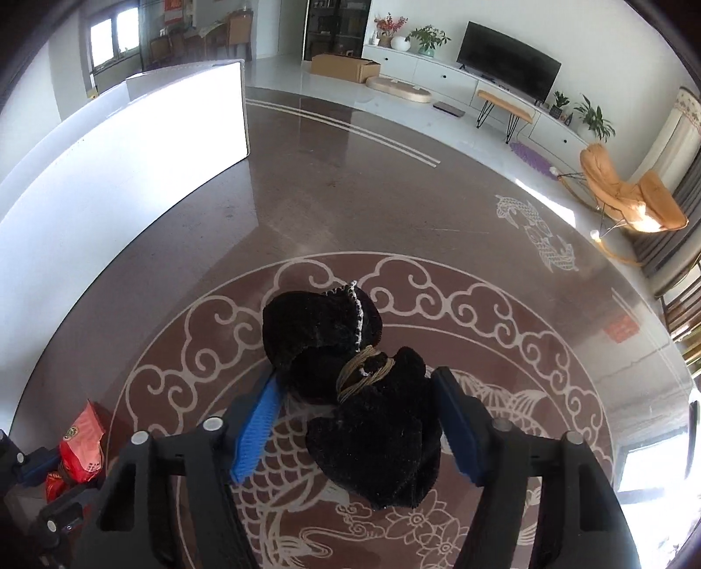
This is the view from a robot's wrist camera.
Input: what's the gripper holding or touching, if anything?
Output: a soft black pouch
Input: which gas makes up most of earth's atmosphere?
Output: nitrogen
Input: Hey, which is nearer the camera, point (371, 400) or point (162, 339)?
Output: point (371, 400)
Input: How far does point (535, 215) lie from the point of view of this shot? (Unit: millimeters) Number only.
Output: 247
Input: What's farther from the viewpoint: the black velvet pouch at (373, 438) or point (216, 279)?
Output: point (216, 279)
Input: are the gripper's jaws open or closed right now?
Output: partly open
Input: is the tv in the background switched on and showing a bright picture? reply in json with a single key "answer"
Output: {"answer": "no"}
